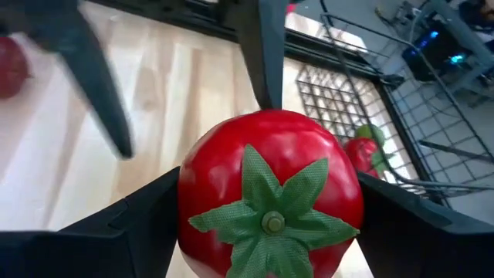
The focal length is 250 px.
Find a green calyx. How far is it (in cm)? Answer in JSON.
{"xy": [272, 225], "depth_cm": 7.1}
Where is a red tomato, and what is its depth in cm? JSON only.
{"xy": [290, 140], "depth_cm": 7.7}
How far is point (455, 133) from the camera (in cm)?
238.4
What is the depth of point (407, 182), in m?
0.242
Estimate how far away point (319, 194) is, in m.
0.074
